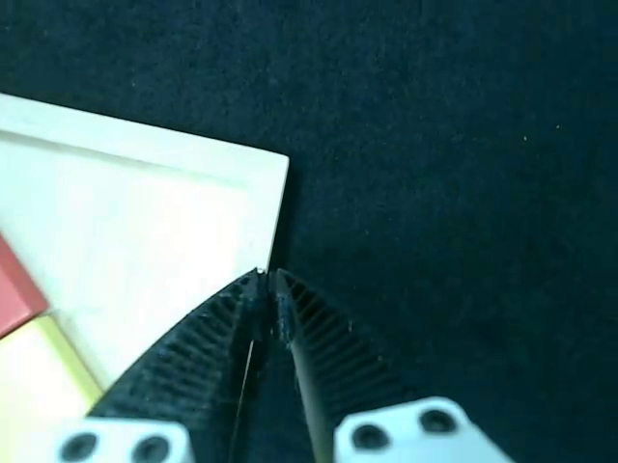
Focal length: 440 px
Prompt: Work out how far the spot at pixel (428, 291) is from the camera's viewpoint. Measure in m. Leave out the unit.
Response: 0.140

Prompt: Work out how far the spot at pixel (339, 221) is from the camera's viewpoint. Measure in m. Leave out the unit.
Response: 0.138

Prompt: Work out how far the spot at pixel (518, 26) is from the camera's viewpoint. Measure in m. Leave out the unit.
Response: 0.137

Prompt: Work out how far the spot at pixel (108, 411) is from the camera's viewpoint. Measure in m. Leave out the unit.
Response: 0.081

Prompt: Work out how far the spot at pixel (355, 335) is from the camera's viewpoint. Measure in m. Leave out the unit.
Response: 0.102

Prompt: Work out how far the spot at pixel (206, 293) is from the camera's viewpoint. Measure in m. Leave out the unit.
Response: 0.136

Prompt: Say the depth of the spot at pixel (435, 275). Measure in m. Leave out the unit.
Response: 0.139

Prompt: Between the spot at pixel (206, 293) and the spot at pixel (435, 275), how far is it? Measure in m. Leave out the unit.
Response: 0.072

